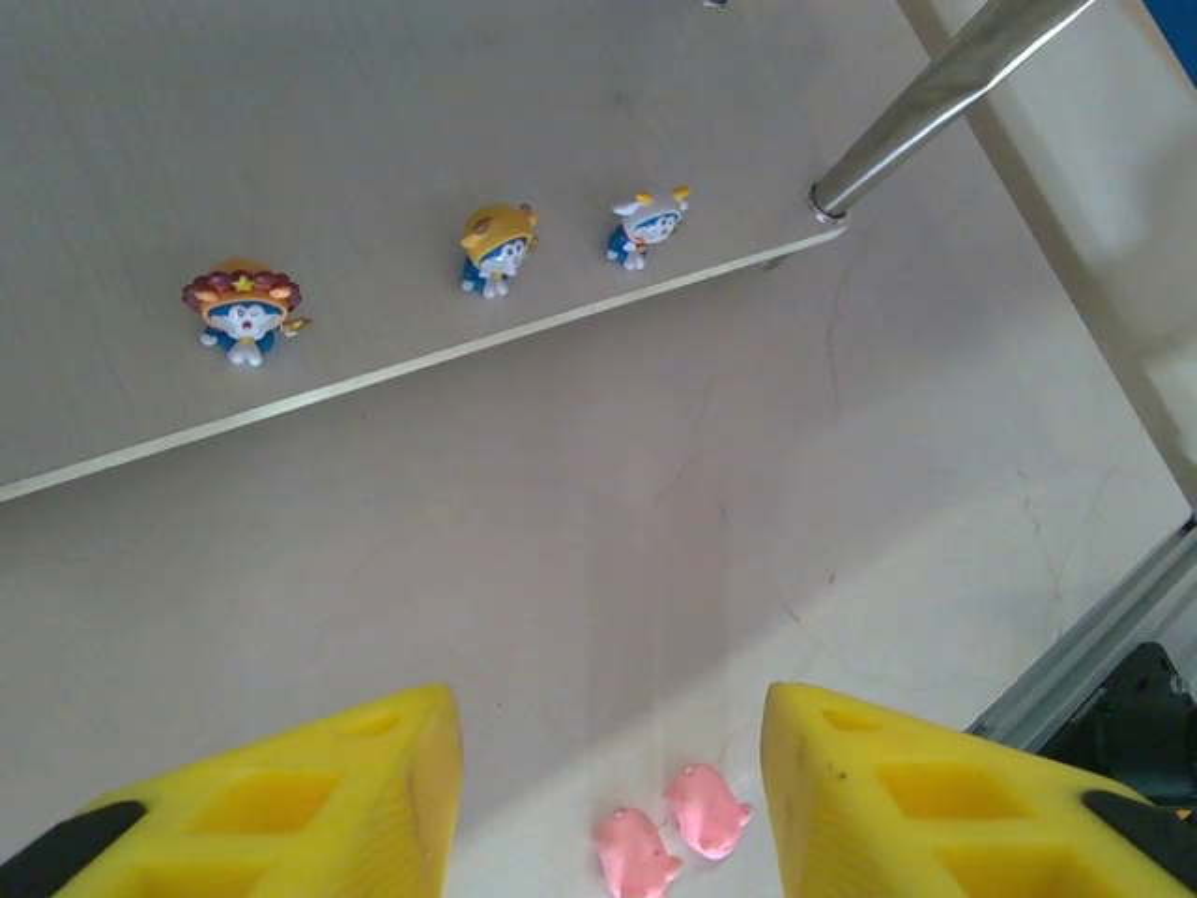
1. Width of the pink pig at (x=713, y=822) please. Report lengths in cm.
I'd say 4.2 cm.
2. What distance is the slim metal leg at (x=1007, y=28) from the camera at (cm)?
34.1 cm, roughly.
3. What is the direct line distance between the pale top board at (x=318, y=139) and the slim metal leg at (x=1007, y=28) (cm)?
It's about 32.3 cm.
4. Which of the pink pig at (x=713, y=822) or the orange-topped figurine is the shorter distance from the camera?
The orange-topped figurine is closer.
